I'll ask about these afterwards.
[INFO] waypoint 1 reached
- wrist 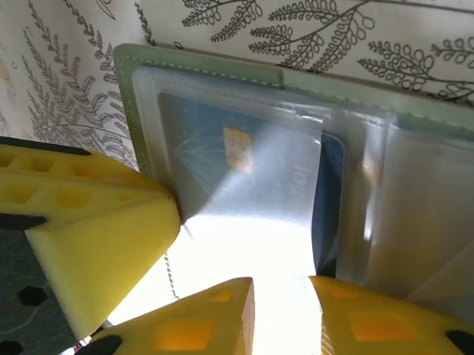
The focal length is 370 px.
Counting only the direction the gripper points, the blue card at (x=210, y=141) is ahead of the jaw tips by 0.02 metres.
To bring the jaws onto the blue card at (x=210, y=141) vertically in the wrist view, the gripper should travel 0.03 metres up.
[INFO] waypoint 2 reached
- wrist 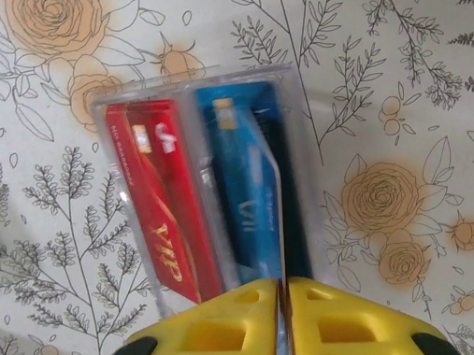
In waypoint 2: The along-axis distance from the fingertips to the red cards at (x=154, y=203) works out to 0.05 metres.
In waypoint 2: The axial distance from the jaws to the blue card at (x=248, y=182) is 0.03 metres.
